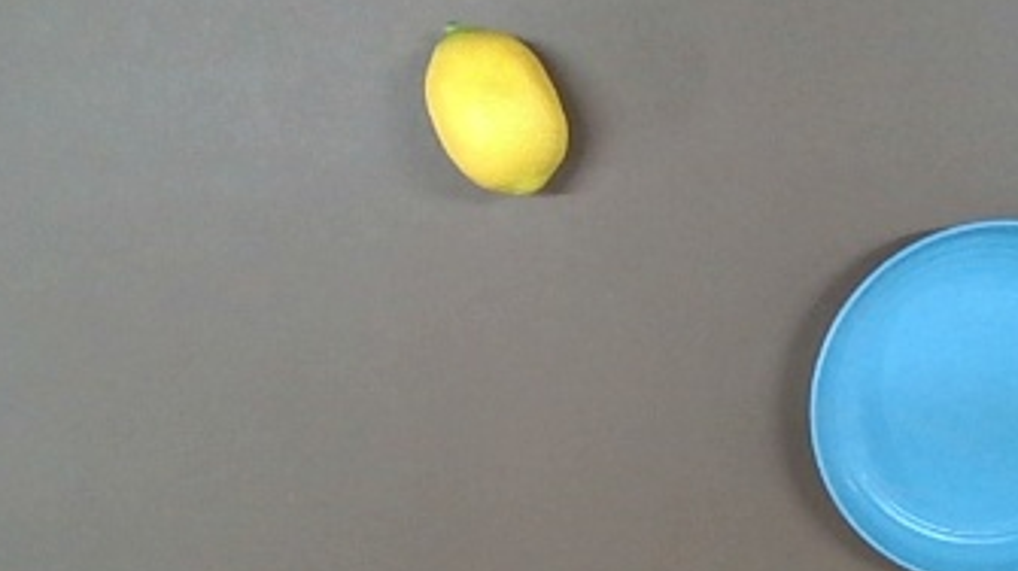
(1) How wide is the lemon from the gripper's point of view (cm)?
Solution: ~6.2 cm.
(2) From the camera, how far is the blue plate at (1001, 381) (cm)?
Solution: ~63.5 cm.
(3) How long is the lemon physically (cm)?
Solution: ~8.9 cm.
